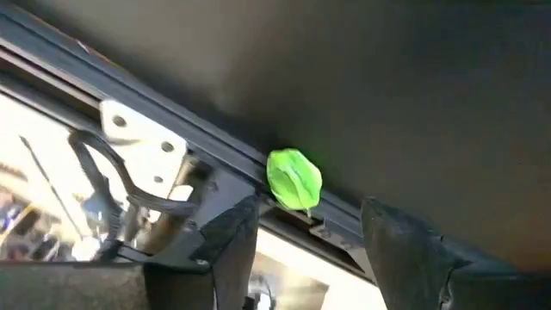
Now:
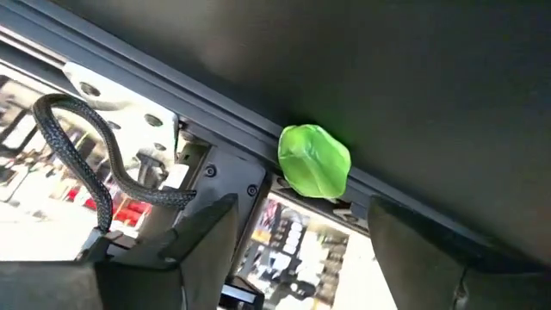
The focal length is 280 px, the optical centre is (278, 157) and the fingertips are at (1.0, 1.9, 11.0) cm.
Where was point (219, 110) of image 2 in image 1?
[219, 141]
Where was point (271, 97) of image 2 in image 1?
[258, 130]
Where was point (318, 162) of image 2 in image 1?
[299, 176]
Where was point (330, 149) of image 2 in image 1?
[307, 168]
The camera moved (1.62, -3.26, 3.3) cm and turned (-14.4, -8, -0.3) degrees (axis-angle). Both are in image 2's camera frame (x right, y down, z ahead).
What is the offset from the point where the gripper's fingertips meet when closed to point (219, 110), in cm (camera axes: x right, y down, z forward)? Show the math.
Match in image 1: (219, 141)
Lens distortion: small
Without the rotation = (219, 141) rotated by (14.4, 8, 0.3) degrees = (258, 69)
Parallax in y = 69 - 110 = -41 px
Pixels from centre = 69 - 157 = -88 px
Depth = (focal length · move down - pixels from centre · move ahead) / parallax = (280 · (-3.26) - (-88) · 3.3) / (-41) = (-912.8 - (-290.4)) / (-41) = -622.4 / (-41) = 15.2 cm
Right of the camera = (x - centre x) · depth / focal length = (219 - 278) · 15.2 / 280 = -3.2 cm
Down from the camera = (y - centre y) · depth / focal length = (110 - 157) · 15.2 / 280 = -2.6 cm
From the fingertips = (right, down, depth) - fingertips = (-3.2, -2.6, 15.2) - (1.0, 1.9, 11.0) = (-4.2, -4.5, 4.2) cm
Between the fingers? no
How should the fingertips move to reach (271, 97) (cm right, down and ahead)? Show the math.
Match in image 1: (258, 130)
Lens distortion: small
Without the rotation = (258, 130) rotated by (14.4, 8, 0.3) degrees = (298, 55)
Parallax in y = 55 - 97 = -42 px
Pixels from centre = 55 - 157 = -102 px
Depth = (focal length · move down - pixels from centre · move ahead) / parallax = (280 · (-3.26) - (-102) · 3.3) / (-42) = (-912.8 - (-336.6)) / (-42) = -576.2 / (-42) = 13.7 cm
Right of the camera = (x - centre x) · depth / focal length = (271 - 278) · 13.7 / 280 = -0.3 cm
Down from the camera = (y - centre y) · depth / focal length = (97 - 157) · 13.7 / 280 = -2.9 cm
From the fingertips = (right, down, depth) - fingertips = (-0.3, -2.9, 13.7) - (1.0, 1.9, 11.0) = (-1.3, -4.8, 2.7) cm
Between the fingers? no
